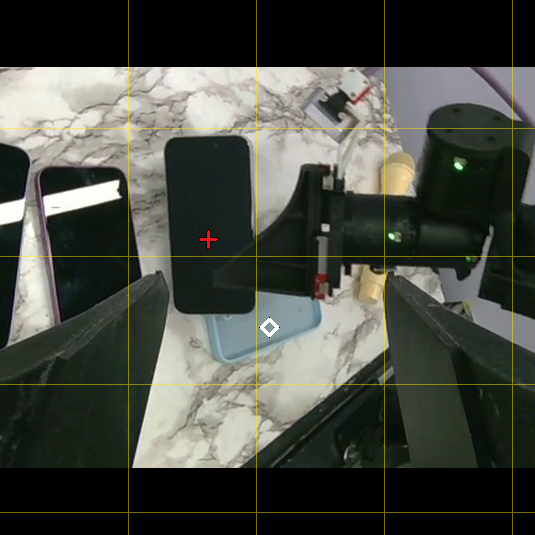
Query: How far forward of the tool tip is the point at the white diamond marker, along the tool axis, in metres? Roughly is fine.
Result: 0.16 meters
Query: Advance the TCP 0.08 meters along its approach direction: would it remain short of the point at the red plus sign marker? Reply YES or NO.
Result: YES
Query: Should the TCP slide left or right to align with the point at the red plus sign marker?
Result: left
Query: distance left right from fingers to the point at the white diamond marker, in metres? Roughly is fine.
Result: left: 0.02 meters
